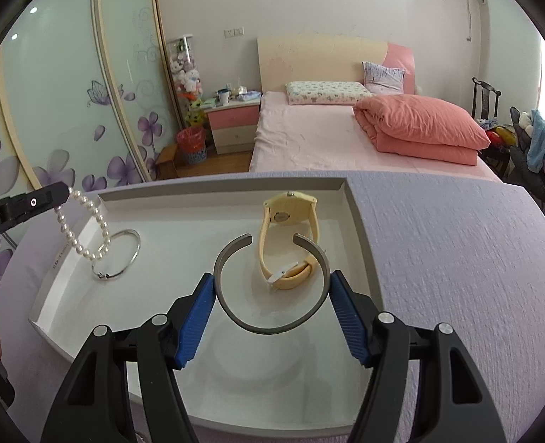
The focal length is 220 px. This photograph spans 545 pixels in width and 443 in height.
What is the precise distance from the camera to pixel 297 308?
0.495ft

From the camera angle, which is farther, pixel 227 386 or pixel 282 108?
pixel 282 108

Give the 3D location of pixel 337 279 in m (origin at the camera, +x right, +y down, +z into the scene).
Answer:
(0.032, 0.029, 0.104)

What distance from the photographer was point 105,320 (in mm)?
144

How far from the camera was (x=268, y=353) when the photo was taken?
0.422 feet

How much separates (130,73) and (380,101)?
1666mm

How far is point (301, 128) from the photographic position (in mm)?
1114

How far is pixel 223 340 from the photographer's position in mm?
137

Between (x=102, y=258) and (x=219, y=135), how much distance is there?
1.777 m

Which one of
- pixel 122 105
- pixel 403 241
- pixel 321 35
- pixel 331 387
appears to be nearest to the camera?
pixel 331 387

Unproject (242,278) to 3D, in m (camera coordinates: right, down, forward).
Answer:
(-0.025, 0.046, 0.173)

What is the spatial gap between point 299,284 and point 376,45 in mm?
2199

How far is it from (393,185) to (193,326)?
0.267 metres

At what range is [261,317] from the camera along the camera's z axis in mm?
148

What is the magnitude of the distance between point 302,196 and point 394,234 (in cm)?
10.2

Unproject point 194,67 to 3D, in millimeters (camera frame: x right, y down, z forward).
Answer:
(-689, -1348, 1476)

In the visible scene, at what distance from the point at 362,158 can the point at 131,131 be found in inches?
57.97

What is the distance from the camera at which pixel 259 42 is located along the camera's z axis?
4.605 feet

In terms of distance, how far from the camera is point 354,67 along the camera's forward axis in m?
1.490

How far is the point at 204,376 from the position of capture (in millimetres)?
117

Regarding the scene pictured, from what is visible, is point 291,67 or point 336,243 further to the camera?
point 291,67

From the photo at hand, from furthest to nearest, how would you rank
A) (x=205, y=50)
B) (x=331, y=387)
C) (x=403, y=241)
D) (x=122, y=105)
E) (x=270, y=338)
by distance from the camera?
1. (x=205, y=50)
2. (x=122, y=105)
3. (x=403, y=241)
4. (x=270, y=338)
5. (x=331, y=387)

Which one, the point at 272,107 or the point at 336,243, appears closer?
the point at 336,243
